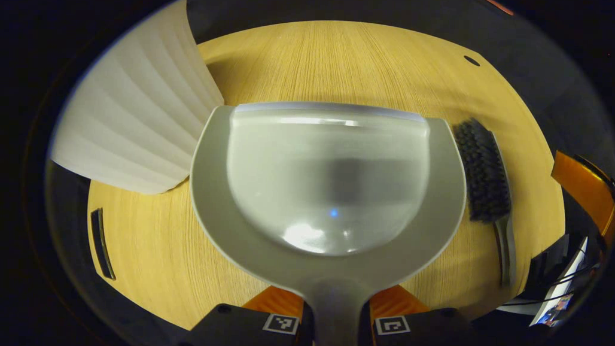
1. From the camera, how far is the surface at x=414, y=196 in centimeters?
14.6 cm
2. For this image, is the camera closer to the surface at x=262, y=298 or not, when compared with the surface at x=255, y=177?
yes
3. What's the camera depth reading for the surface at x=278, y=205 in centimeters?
15.3 cm
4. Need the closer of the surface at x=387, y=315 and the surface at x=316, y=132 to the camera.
the surface at x=387, y=315
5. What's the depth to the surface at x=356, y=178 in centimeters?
15.5 cm
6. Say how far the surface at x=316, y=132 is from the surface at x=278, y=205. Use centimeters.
7.7 cm
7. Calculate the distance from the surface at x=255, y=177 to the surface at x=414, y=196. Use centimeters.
14.0 cm
